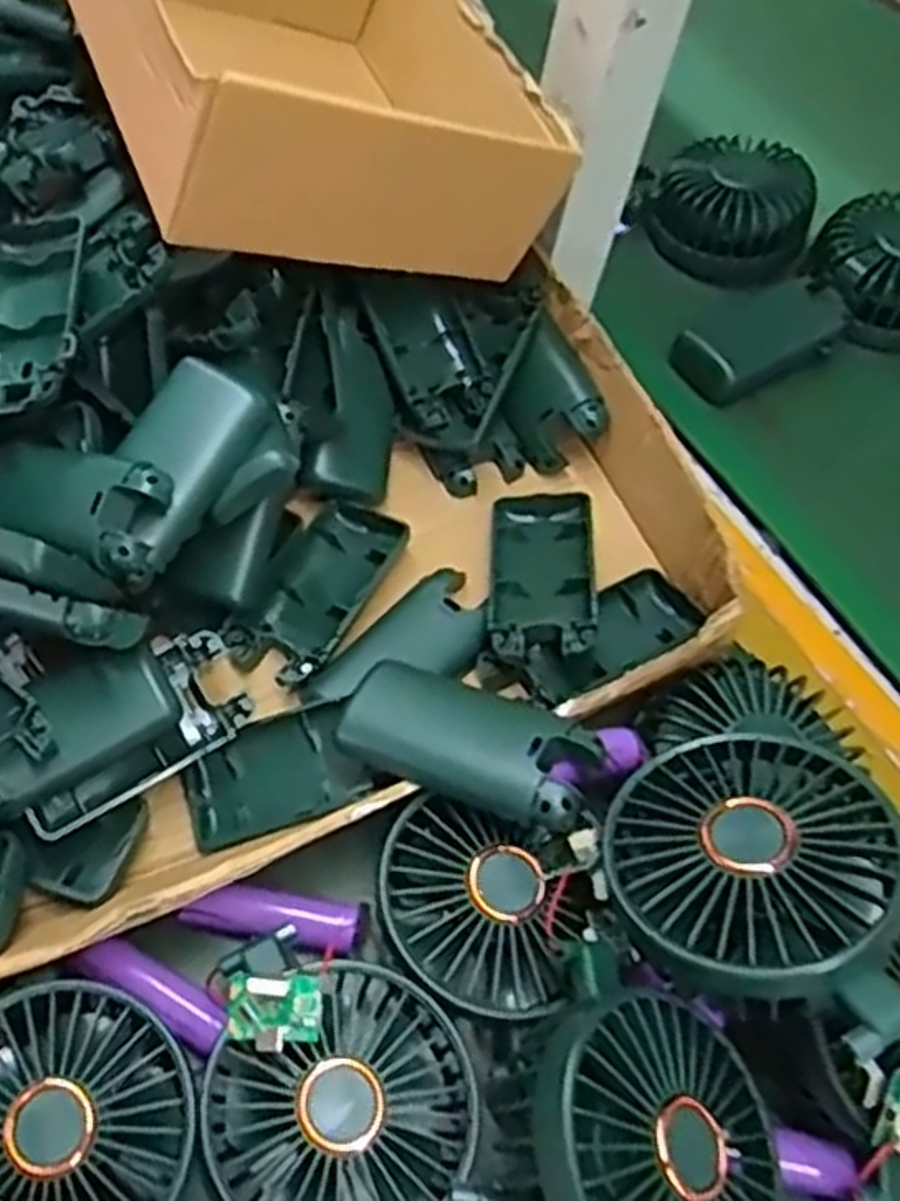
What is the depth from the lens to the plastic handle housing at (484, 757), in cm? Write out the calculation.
Opposite edges: (343, 709), (580, 796)
Actual span across the line of sight: about 9.1 cm
Span in pixels = sqrt((580 - 343)^2 + (796 - 709)^2) = 252 px
Focal length: about 1030 px
Depth = focal length * actual span / span in pixels = 1030 * 9.1 / 252 = 37.2 cm
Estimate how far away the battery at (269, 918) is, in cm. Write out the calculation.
Opposite edges: (184, 908), (358, 937)
Actual span across the line of sight: about 6.5 cm
Span in pixels = sqrt((358 - 184)^2 + (937 - 908)^2) = 176 px
Depth = focal length * actual span / span in pixels = 1030 * 6.5 / 176 = 38.0 cm
